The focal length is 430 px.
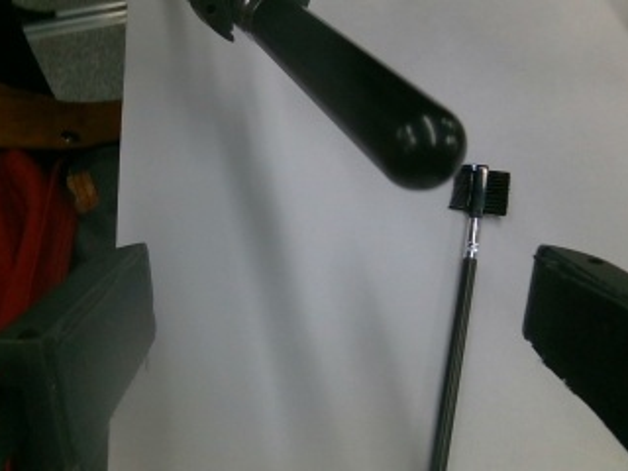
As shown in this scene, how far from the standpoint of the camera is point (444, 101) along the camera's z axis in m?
0.227

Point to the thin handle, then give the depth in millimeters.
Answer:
[458,334], 177 millimeters

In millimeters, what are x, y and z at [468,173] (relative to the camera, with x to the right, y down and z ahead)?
(74, -30, 206)

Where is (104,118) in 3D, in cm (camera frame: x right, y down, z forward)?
(-19.3, -10.8, 38.6)

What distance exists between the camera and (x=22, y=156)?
29.2cm

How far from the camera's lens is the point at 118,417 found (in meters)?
0.167

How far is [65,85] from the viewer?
3.471ft

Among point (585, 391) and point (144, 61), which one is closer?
point (585, 391)

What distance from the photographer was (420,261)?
0.631 ft

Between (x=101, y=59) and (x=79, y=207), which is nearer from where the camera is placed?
(x=79, y=207)

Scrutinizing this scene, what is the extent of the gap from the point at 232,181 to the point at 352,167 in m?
0.060

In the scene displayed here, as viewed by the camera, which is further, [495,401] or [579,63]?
[579,63]

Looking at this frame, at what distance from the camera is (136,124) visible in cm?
22.4

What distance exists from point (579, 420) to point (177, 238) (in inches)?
7.20

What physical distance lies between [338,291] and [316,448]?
0.063 meters

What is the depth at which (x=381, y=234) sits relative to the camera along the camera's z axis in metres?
0.198

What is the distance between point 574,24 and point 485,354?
19.9cm

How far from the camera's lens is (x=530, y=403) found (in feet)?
0.554
